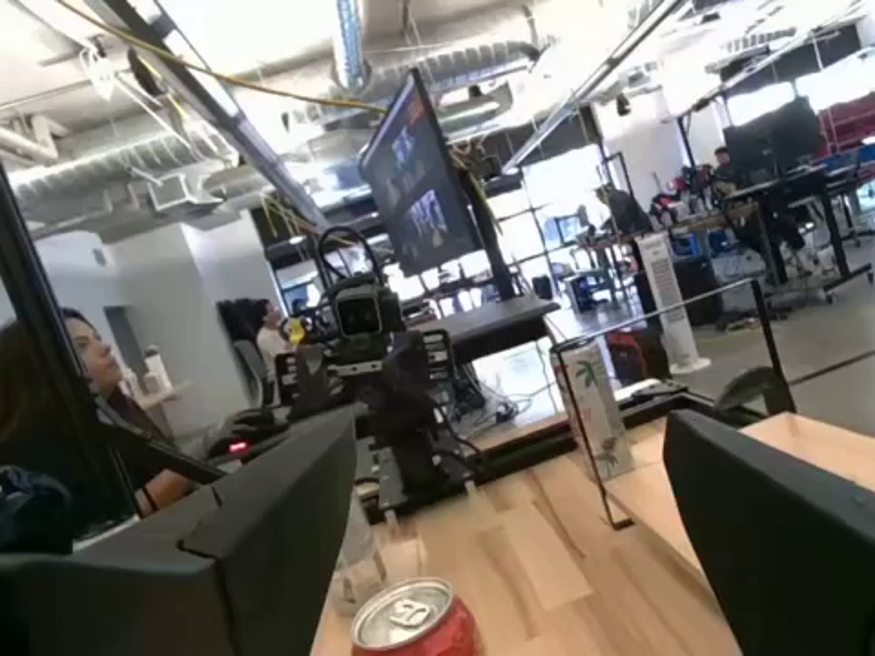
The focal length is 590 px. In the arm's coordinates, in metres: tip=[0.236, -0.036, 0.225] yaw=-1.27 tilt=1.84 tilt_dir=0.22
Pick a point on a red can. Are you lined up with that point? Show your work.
Red can: pixel (416, 620)
Spot straight below the gripper: below the picture
Offset right in the picture ~ -0.070 m
Offset up in the picture ~ 0.165 m
Picture right, in the arm's axes = (cos(yaw), sin(yaw)) = (cos(-1.27), sin(-1.27)) = (0.296, -0.955)
Picture up, in the arm's axes = (-sin(yaw), cos(yaw)) = (0.955, 0.296)
Move = offset right * picture right + offset up * picture up = -0.070 * (0.296, -0.955) + 0.165 * (0.955, 0.296) = (0.137, 0.116) m
Target = tip + move = (0.236, -0.036) + (0.137, 0.116) = (0.373, 0.080) m
Distance to move = sqrt(0.137**2 + 0.116**2) = 0.180 m
Lined up (within 0.02 m)? 0.180 >= 0.02, so no
